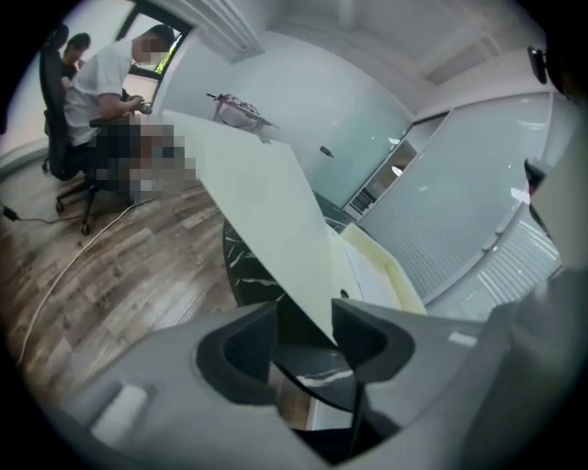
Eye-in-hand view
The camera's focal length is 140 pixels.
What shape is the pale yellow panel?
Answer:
The pale yellow panel is flat and rectangular.
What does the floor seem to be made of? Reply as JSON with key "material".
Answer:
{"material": "wood"}
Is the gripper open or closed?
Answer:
The gripper is partly open, with a gap between its two jaws.
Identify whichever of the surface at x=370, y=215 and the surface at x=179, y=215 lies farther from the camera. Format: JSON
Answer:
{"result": "surface at x=370, y=215"}
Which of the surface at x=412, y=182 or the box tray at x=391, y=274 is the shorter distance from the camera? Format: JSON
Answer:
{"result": "box tray at x=391, y=274"}
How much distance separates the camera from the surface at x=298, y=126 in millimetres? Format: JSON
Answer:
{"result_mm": 1775}
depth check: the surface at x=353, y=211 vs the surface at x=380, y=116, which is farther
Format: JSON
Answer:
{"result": "surface at x=353, y=211"}
